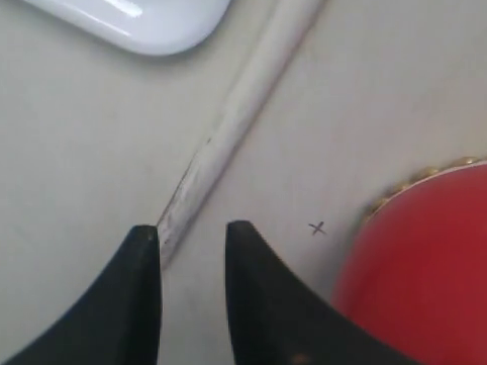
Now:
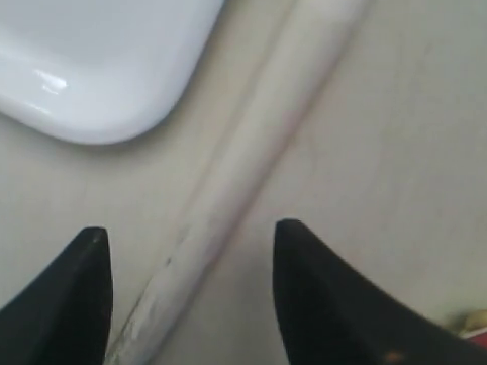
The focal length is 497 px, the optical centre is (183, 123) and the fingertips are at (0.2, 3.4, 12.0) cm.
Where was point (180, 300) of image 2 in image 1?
[216, 169]
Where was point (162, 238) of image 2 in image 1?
[205, 124]
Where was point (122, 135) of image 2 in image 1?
[179, 48]
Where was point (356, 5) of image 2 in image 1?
out of view
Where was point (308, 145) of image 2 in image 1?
[310, 52]
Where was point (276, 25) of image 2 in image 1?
out of view
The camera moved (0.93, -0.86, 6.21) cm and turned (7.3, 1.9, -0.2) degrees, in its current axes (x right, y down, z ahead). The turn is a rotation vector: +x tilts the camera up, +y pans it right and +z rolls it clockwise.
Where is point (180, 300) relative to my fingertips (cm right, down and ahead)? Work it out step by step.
Match in image 1: (216, 169)
Lens distortion: small
Corrected for the turn = (216, 169) rotated by (-7.3, -1.9, 0.2) degrees = (200, 234)
Disparity in y = 234 − 300 = -66 px
Pixels from centre = 234 − 123 = 111 px
Depth = (focal length × move down − pixels from centre × move ahead) ÷ disparity = (497 × (-0.86) − 111 × 6.21) ÷ (-66) = (-427.42 − 689.31) ÷ (-66) = -1116.73 ÷ (-66) = 16.9 cm
Right of the camera = (x − centre x) × depth ÷ focal length = (180 − 183) × 16.9 ÷ 497 = -0.1 cm
Down from the camera = (y − centre y) × depth ÷ focal length = (300 − 123) × 16.9 ÷ 497 = 6.0 cm
Offset = (right, down, depth) − fingertips = (-0.1, 6.0, 16.9) − (0.2, 3.4, 12.0) = (-0.3, 2.6, 4.9) cm
Between the fingers? no
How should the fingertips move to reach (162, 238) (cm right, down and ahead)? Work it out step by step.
Match in image 1: (205, 124)
Lens distortion: small
Corrected for the turn = (205, 124) rotated by (-7.3, -1.9, 0.2) degrees = (188, 188)
Disparity in y = 188 − 238 = -50 px
Pixels from centre = 188 − 123 = 65 px
Depth = (focal length × move down − pixels from centre × move ahead) ÷ disparity = (497 × (-0.86) − 65 × 6.21) ÷ (-50) = (-427.42 − 403.65) ÷ (-50) = -831.07 ÷ (-50) = 16.6 cm
Right of the camera = (x − centre x) × depth ÷ focal length = (162 − 183) × 16.6 ÷ 497 = -0.7 cm
Down from the camera = (y − centre y) × depth ÷ focal length = (238 − 123) × 16.6 ÷ 497 = 3.8 cm
Offset = (right, down, depth) − fingertips = (-0.7, 3.8, 16.6) − (0.2, 3.4, 12.0) = (-0.9, 0.4, 4.6) cm
Between the fingers? no
